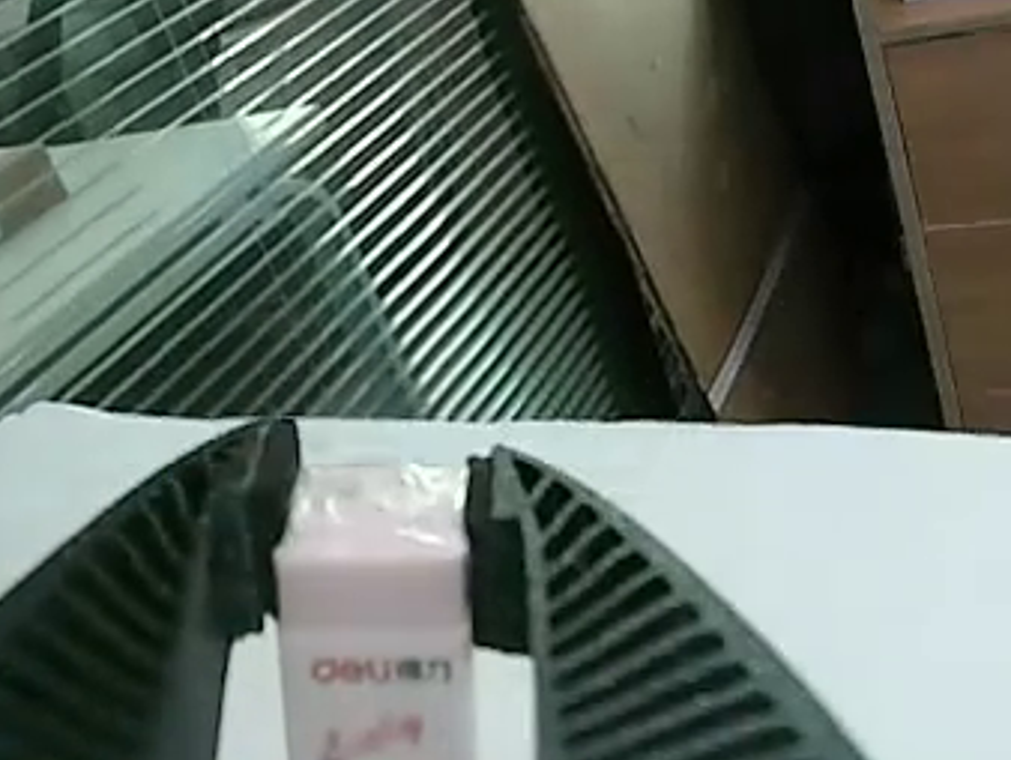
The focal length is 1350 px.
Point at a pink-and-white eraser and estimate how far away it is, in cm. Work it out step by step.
Position in the image: (372, 752)
Opposite edges: (289, 734), (474, 723)
Size in pixels = √((474 - 289)² + (734 - 723)²) = 185 px
True size ≈ 1.8 cm
Distance = focal length · true size / size in pixels = 1350 · 1.8 / 185 = 13.1 cm
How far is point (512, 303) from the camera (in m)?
1.386
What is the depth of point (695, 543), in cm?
49.8
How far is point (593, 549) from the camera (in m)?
0.115
